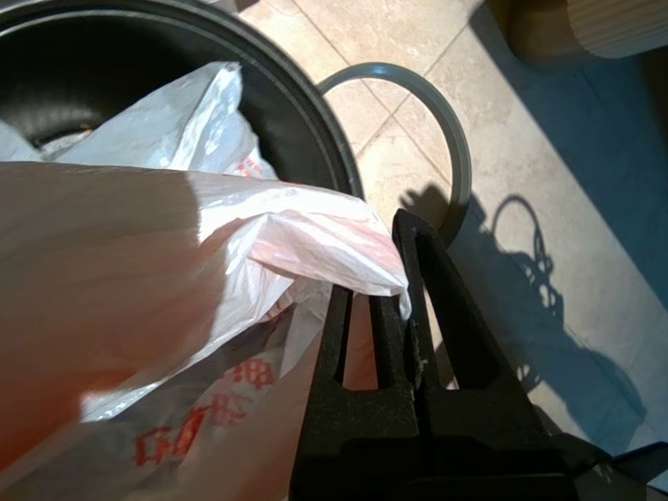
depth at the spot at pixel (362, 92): 637mm
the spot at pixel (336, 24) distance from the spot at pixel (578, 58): 321mm
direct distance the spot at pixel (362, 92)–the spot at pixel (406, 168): 107mm
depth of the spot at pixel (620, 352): 825mm
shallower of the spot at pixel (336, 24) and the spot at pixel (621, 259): the spot at pixel (336, 24)
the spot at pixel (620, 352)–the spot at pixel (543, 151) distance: 343mm
